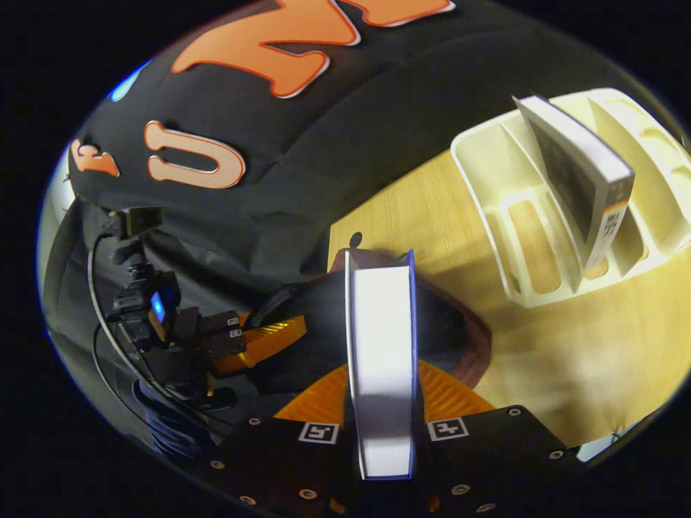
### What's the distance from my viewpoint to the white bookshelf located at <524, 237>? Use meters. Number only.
0.297

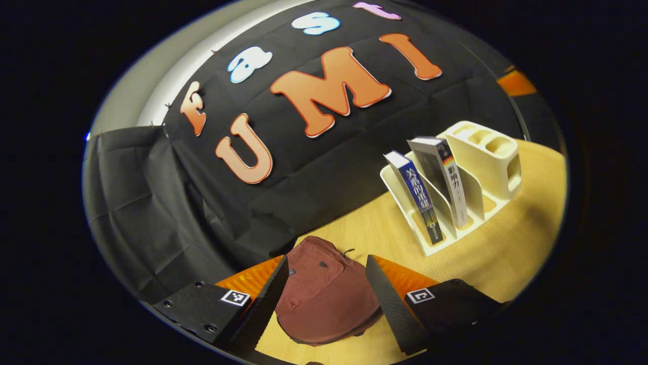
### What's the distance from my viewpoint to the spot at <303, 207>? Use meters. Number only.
0.733

